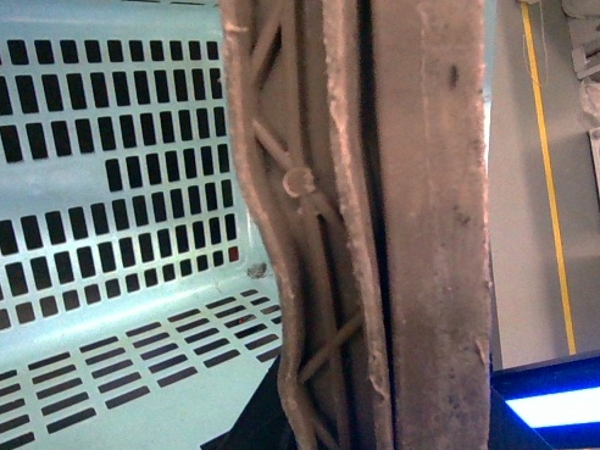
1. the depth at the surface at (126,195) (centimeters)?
32.9 cm
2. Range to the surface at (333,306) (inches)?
2.8 in
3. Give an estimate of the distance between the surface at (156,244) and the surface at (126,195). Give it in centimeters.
4.0 cm
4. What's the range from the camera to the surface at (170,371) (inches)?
11.3 in
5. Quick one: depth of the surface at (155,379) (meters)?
0.282 m
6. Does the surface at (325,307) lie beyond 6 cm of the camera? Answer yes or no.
yes
